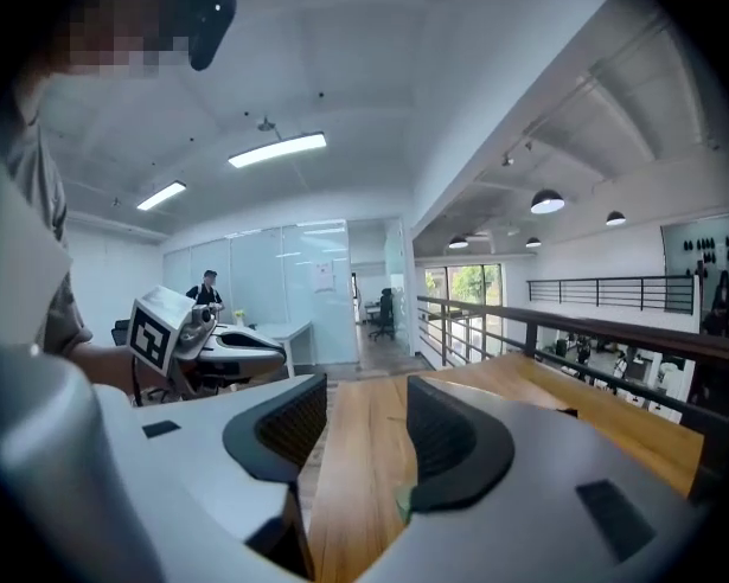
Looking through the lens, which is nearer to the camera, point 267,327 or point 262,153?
point 262,153

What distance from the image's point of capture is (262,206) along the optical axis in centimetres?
277.3

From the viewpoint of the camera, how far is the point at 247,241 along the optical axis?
2.800 meters

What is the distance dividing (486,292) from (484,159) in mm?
6539

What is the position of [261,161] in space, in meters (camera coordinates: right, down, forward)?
(-1.869, -2.330, 2.545)

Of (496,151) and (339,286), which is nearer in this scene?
(496,151)

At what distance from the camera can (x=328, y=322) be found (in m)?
2.783

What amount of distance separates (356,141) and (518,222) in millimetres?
5366

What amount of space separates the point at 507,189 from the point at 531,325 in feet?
13.868

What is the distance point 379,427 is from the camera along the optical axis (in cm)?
50.3

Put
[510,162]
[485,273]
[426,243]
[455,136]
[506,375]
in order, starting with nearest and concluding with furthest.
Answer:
[506,375], [455,136], [510,162], [426,243], [485,273]

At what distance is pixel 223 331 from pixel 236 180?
13.200ft

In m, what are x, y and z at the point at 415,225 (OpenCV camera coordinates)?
(0.784, -1.020, 2.602)

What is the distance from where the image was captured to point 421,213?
2324mm

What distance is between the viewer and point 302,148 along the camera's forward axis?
1611 mm

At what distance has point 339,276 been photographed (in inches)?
109.69

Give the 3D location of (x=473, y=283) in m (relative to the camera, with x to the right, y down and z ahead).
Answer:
(4.220, -0.300, 6.244)

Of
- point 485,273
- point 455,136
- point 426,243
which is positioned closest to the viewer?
point 455,136

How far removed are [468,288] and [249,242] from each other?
699.3 cm

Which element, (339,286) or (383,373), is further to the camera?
(339,286)

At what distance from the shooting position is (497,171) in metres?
2.795

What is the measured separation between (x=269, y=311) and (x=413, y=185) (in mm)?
3094

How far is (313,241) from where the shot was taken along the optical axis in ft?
9.201
